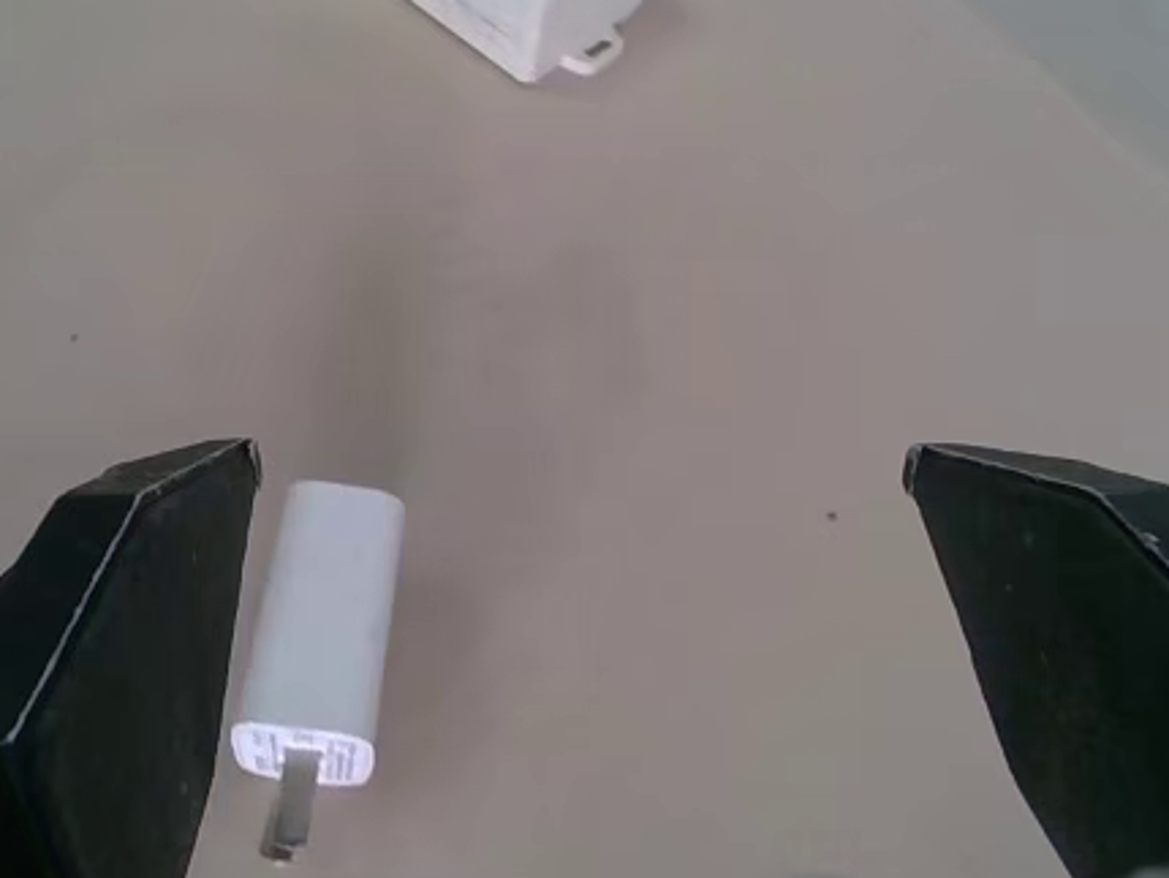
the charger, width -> about 0.021 metres
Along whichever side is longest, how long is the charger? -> about 0.062 metres
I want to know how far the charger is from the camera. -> about 0.178 metres
